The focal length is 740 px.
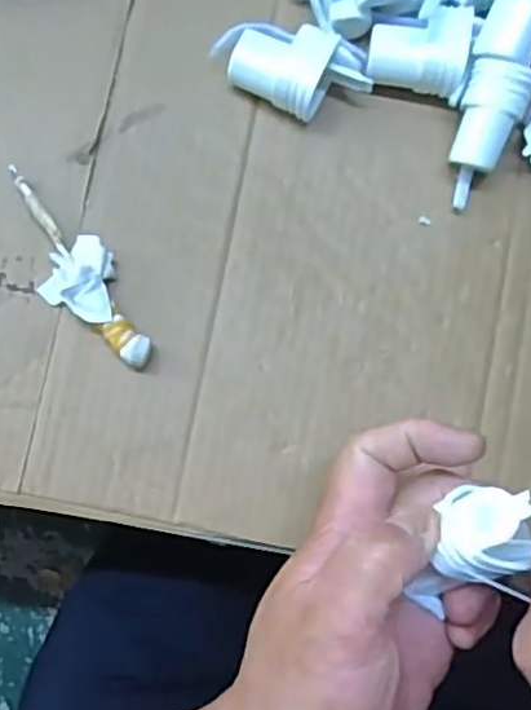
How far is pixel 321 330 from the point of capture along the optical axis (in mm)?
359

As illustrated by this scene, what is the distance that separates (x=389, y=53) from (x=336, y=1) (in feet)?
0.109

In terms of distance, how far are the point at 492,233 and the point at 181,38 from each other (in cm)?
17.7

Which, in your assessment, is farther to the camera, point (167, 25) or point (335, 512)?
point (167, 25)

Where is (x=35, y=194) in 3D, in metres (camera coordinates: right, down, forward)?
(-0.107, -0.074, 0.346)

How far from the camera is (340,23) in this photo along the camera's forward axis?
0.367m

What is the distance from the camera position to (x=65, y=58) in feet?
1.209

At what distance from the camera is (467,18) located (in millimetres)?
362

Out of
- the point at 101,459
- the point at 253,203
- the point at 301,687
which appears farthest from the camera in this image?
the point at 253,203

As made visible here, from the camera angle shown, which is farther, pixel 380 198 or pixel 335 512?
pixel 380 198

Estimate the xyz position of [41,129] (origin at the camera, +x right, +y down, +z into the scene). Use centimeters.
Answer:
(-10.7, -10.6, 35.9)

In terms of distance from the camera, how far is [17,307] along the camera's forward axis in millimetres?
342

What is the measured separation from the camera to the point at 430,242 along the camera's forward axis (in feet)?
1.225

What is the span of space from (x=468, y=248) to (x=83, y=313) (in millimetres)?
184

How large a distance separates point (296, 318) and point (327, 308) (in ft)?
0.051

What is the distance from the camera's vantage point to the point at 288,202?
1.216 ft

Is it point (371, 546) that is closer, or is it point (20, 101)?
point (371, 546)

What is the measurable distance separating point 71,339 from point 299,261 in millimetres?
114

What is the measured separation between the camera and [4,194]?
0.349 m

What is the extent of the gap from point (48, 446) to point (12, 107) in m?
0.162

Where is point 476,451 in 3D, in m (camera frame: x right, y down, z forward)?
(0.076, 0.036, 0.278)

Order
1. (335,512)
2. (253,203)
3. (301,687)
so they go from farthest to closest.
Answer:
(253,203)
(335,512)
(301,687)

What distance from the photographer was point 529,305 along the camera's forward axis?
1.222 ft
